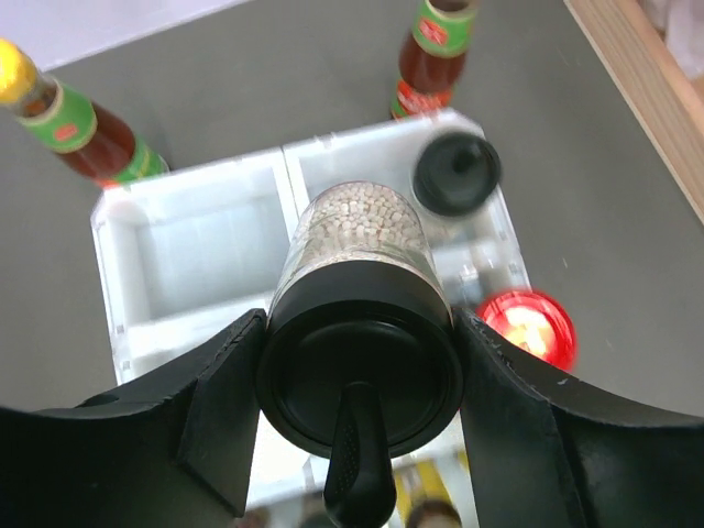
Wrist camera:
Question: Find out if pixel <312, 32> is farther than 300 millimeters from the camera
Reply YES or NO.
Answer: YES.

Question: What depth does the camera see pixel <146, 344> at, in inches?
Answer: About 12.5 inches.

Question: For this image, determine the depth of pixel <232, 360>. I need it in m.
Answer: About 0.105 meters.

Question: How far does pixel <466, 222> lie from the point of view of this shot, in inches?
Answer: About 15.7 inches.

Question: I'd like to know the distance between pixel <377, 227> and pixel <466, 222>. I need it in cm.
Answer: About 25.9 centimeters.

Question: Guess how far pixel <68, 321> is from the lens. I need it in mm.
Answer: About 393 millimeters.

